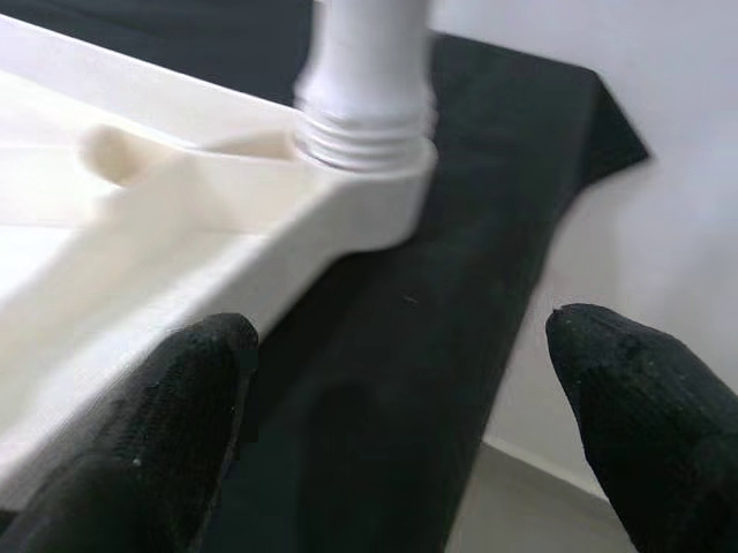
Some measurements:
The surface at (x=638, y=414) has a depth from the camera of 7 centimeters.
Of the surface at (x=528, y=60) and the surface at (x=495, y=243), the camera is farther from the surface at (x=528, y=60).
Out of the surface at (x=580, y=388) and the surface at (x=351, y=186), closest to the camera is the surface at (x=580, y=388).
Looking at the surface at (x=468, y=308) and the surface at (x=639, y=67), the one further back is the surface at (x=639, y=67).
